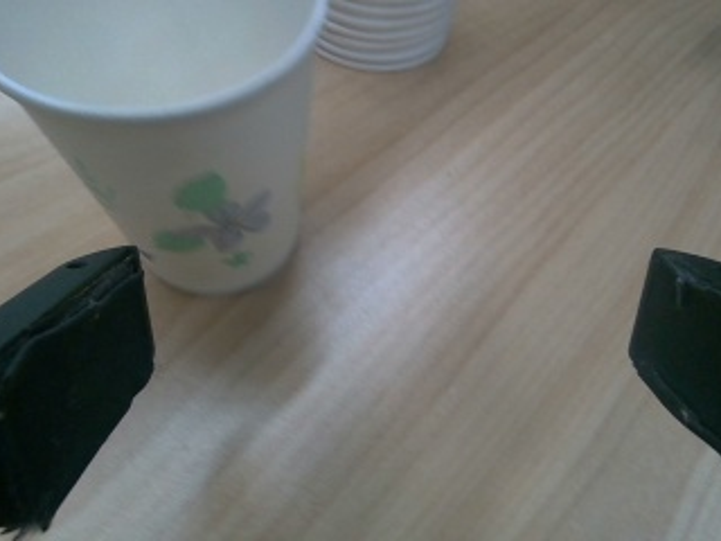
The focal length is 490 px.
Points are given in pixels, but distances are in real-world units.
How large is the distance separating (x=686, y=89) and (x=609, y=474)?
0.629ft

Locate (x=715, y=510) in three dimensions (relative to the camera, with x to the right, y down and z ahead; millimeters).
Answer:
(95, 64, 130)

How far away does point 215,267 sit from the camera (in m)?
0.135

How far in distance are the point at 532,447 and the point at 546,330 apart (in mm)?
38

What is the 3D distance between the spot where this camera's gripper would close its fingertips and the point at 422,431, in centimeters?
4.9

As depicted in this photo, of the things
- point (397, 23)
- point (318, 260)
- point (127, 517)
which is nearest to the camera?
point (127, 517)

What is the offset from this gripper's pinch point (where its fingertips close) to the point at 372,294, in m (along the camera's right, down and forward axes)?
(-0.006, 0.006, 0.046)

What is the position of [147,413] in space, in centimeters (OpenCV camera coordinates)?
(-5.8, 3.9, 13.3)

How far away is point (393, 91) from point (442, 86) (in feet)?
0.075

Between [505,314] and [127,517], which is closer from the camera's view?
[127,517]

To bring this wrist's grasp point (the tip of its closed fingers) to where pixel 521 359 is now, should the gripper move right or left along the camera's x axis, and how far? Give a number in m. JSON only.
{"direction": "right", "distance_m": 0.039}

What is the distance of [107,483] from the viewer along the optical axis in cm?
12.3

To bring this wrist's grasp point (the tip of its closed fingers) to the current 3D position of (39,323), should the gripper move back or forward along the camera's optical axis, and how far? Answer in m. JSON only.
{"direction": "back", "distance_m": 0.048}

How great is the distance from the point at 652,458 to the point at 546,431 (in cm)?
3.0

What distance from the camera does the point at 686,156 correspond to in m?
0.204

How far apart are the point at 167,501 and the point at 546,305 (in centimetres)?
12.4

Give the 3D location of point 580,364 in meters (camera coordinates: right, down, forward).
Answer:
(0.067, 0.029, 0.149)

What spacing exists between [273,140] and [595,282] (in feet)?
0.397

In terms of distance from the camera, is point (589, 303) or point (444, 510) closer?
point (444, 510)

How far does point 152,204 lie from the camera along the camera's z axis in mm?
105

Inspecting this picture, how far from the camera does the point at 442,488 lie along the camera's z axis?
5.03 inches

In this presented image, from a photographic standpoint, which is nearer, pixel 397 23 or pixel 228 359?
pixel 228 359

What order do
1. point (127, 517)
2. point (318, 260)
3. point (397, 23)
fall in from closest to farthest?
point (127, 517) < point (318, 260) < point (397, 23)

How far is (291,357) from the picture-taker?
0.472ft

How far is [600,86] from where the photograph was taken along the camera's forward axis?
8.86 inches

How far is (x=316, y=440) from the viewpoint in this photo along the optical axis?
132mm

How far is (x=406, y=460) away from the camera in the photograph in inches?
5.15
